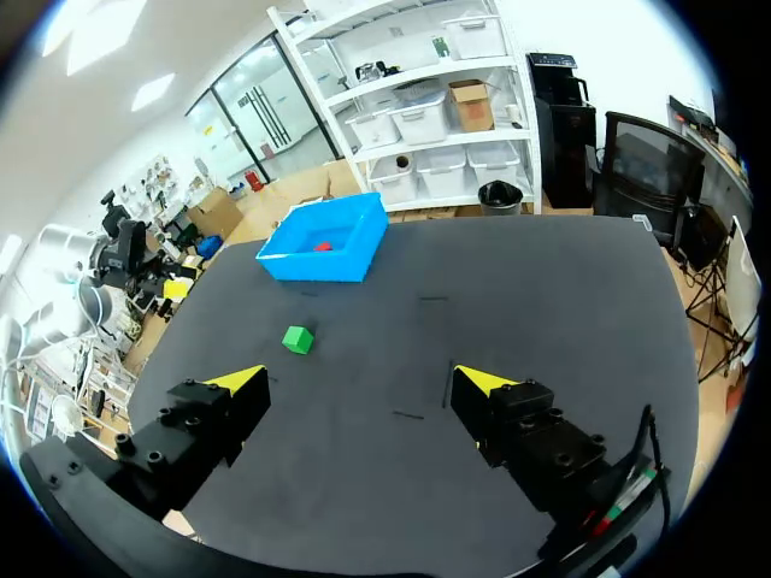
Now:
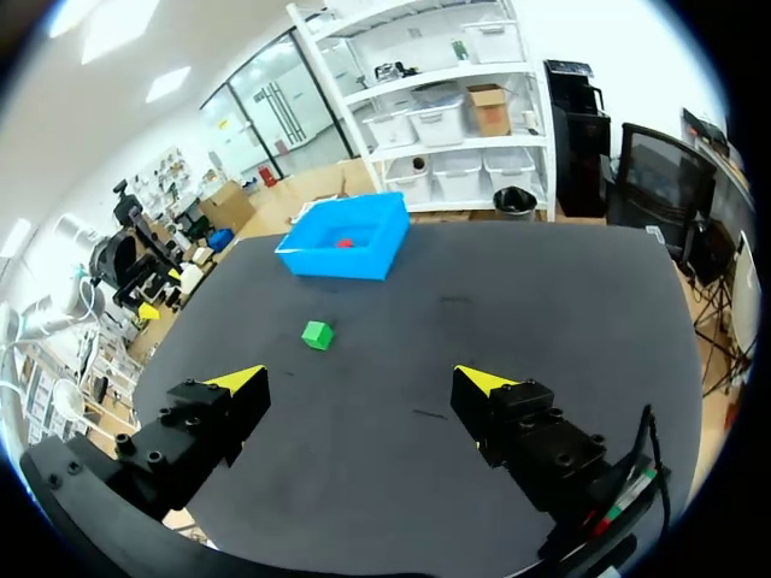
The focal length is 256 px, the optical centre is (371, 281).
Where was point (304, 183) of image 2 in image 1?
[290, 186]
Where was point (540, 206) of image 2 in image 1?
[526, 199]
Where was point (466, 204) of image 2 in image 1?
[451, 200]
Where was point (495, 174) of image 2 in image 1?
[480, 168]
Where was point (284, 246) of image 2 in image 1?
[265, 252]
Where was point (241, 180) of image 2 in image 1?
[228, 185]
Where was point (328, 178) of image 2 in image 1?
[313, 181]
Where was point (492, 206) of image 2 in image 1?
[477, 201]
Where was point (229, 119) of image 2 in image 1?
[214, 125]
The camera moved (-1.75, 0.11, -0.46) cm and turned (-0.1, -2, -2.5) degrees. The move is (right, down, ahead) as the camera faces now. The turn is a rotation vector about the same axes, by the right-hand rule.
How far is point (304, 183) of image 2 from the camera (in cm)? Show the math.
In image 1: (290, 186)
Lens distortion: too large to triangulate
Estimated depth ≈ 320.9 cm
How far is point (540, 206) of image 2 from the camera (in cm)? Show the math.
In image 1: (526, 199)
Lens distortion: too large to triangulate
Estimated depth ≈ 122.1 cm
